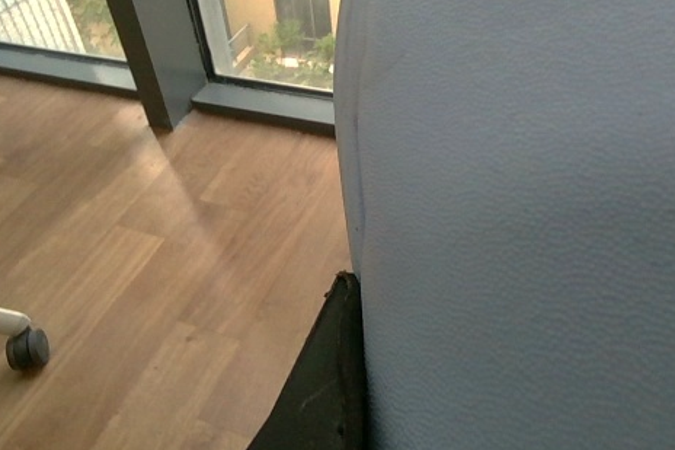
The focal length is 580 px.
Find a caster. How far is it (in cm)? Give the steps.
Position in the image: (26, 350)
Endpoints: (27, 328), (27, 369)
Size in the image = 369 − 328 = 41 px
Physical size ≈ 5.5 cm
Depth = focal length × physical size / size in the image = 580 × 5.5 / 41 = 77.8 cm
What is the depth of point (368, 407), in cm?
6.4
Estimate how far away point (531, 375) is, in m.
0.062
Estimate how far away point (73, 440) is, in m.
0.712
